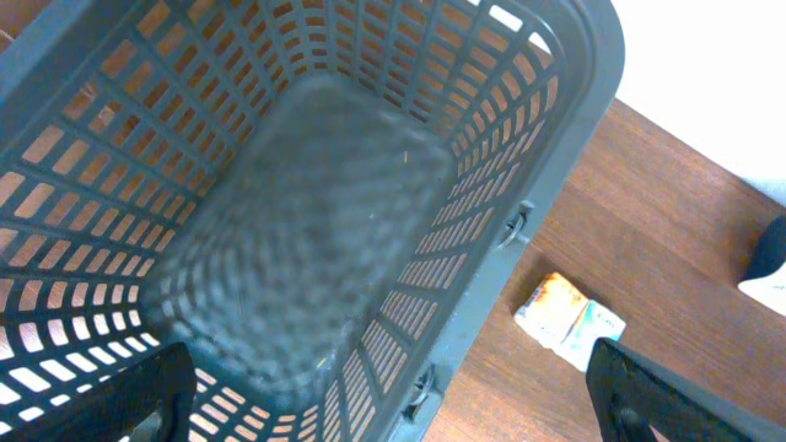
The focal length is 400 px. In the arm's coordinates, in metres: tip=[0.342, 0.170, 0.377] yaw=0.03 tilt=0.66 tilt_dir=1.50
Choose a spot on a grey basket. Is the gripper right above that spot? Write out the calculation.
Grey basket: at (303, 257)
Where the gripper would land: (367, 315)
Gap right in the picture ≈ -0.074 m
Gap up in the picture ≈ 0.065 m
Picture right, in the arm's axes = (cos(yaw), sin(yaw)) = (cos(0.03), sin(0.03)) = (1.000, 0.030)
Picture up, in the arm's axes = (-sin(yaw), cos(yaw)) = (-0.030, 1.000)
Move = gap right × picture right + gap up × picture up = -0.074 × (1.000, 0.030) + 0.065 × (-0.030, 1.000) = (-0.076, 0.063) m
Target = tip + move = (0.342, 0.170) + (-0.076, 0.063) = (0.266, 0.233) m
Length of the move = √((-0.076)² + 0.063²) = 0.099 m
Lined up (within 0.02 m)? 0.099 ≥ 0.02, so no
